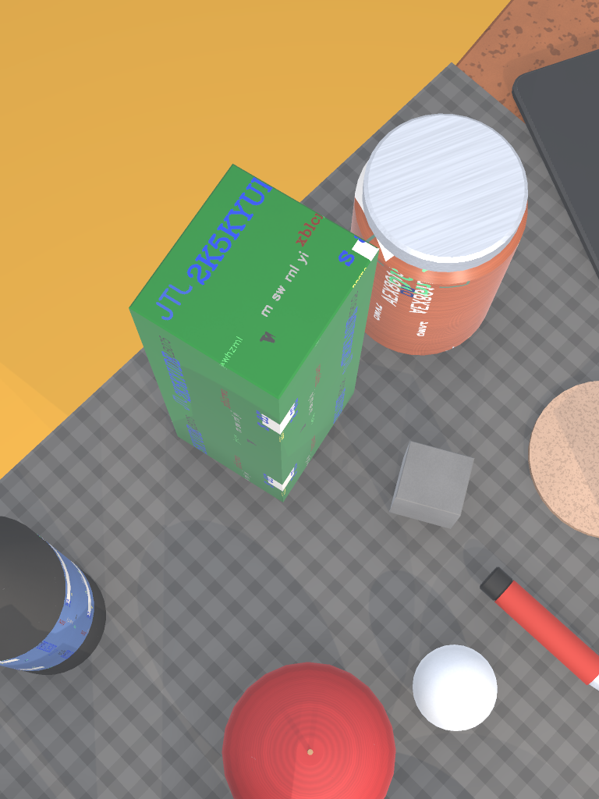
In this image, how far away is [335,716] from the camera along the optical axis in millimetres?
535

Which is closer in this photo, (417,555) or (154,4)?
(417,555)

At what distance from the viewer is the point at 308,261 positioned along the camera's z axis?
1.507ft

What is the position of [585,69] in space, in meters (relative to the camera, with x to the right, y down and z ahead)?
(0.175, -0.201, 0.707)

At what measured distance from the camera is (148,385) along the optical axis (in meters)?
0.66

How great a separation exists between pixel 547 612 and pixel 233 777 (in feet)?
0.61

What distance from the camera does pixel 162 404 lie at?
654 millimetres

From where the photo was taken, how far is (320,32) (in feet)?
5.26

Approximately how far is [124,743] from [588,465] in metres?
0.29

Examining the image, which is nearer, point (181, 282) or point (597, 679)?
point (181, 282)

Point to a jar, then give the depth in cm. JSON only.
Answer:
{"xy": [438, 229], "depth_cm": 54.0}

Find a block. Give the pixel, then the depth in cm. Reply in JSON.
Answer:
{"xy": [431, 484], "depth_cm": 60.1}

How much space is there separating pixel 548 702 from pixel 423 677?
7.8 centimetres

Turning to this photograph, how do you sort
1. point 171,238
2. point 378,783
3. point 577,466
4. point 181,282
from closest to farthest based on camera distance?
point 181,282
point 378,783
point 577,466
point 171,238

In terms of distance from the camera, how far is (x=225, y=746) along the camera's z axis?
1.819 feet

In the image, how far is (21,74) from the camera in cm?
158.2

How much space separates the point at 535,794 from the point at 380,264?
0.931ft

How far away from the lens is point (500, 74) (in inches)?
28.19

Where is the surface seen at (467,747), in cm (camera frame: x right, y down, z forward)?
(8.8, 18.2, 60.3)
